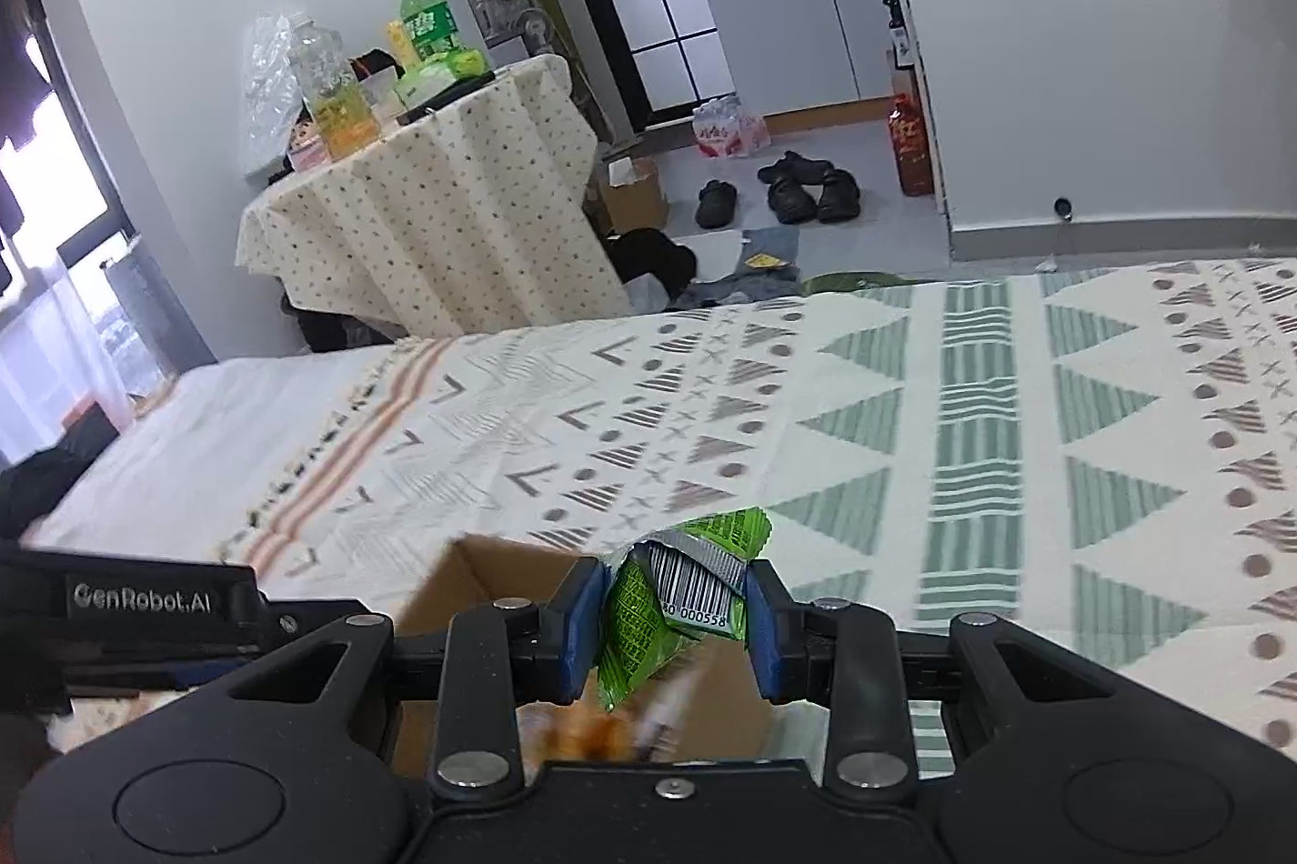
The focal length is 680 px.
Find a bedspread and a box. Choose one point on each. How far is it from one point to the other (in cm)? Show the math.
Bedspread: at (1138, 465), depth ≈ 32.1 cm
Box: at (638, 206), depth ≈ 204.5 cm
Offset across the image ≈ 75.4 cm
Depth offset = 204.5 − 32.1 = 172.4 cm
Straight-line distance = √(offset across the image² + depth offset²) = √(75.4² + 172.4²) = 188.2 cm
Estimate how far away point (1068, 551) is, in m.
0.301
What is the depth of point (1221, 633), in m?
0.225
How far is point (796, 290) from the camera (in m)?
1.527
